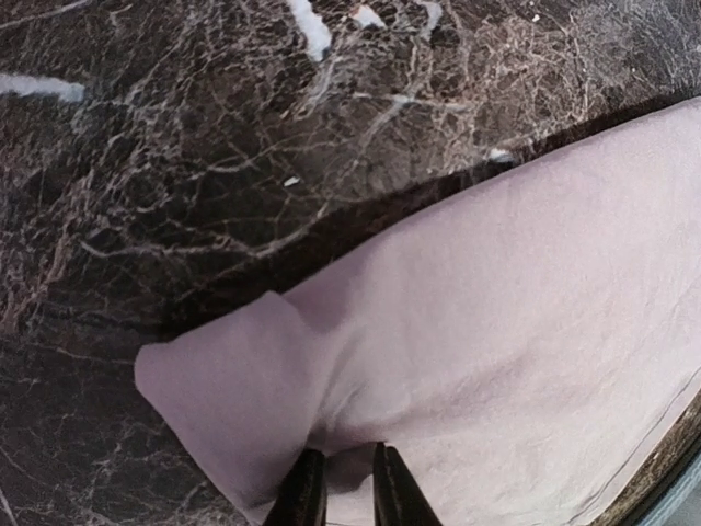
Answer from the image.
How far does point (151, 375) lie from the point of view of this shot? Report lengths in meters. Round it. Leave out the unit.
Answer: 0.08
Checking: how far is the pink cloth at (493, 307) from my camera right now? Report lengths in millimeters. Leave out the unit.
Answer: 92
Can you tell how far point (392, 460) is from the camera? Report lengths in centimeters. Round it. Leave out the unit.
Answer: 8
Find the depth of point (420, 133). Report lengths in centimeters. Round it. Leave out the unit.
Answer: 8
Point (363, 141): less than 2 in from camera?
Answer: No
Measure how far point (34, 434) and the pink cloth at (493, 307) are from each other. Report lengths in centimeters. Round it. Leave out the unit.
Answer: 13
